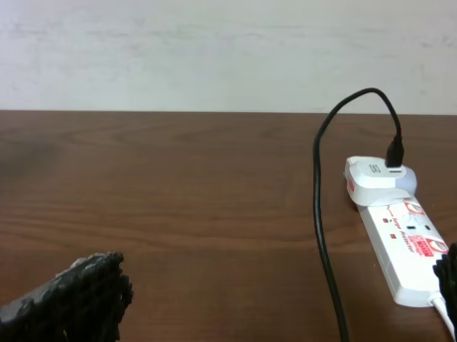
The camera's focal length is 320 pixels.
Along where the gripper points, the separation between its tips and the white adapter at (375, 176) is 0.228 m.
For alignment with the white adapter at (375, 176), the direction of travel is right.
